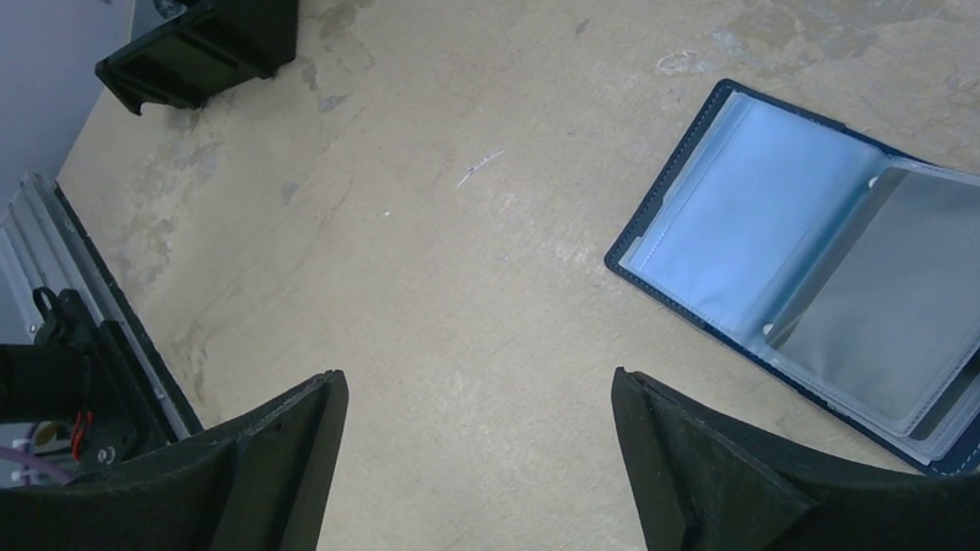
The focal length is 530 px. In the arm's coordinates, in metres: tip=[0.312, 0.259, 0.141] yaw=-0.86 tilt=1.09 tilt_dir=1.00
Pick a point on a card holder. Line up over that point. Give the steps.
Card holder: pixel (803, 238)
Going straight down, the gripper lands at: (609, 364)
Gap right in the image ≈ 0.088 m
Gap up in the image ≈ 0.050 m
Image right, in the arm's axes = (cos(yaw), sin(yaw)) = (cos(-0.86), sin(-0.86)) = (0.652, -0.758)
Image up, in the arm's axes = (-sin(yaw), cos(yaw)) = (0.758, 0.652)
Move = gap right × image right + gap up × image up = 0.088 × (0.652, -0.758) + 0.050 × (0.758, 0.652) = (0.095, -0.034) m
Goal = tip + move = (0.312, 0.259) + (0.095, -0.034) = (0.407, 0.225) m
Length of the move = √(0.095² + (-0.034)²) = 0.101 m
Lined up before moving (within 0.02 m)? 0.101 ≥ 0.02, so no
